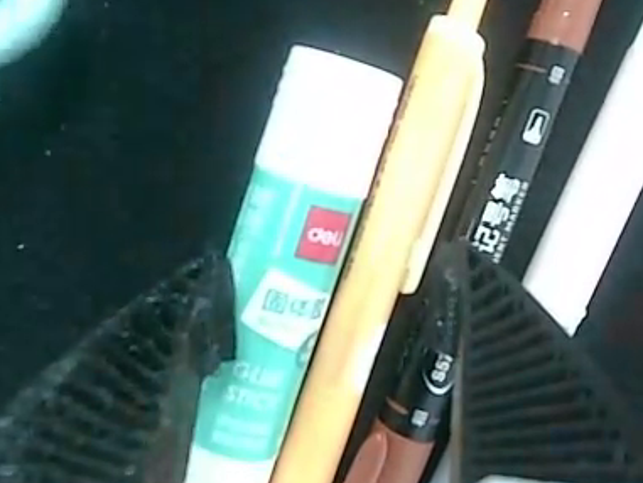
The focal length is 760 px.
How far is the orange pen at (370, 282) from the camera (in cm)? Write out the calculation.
Physical size ≈ 1.1 cm
Endpoints: (342, 271), (398, 293)
Apparent size = √((398 - 342)² + (293 - 271)²) = 60 px
Depth = focal length · physical size / apparent size = 760 · 1.1 / 60 = 13.9 cm
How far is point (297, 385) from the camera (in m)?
0.129
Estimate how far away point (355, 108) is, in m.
0.118
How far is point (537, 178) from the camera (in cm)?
14.1
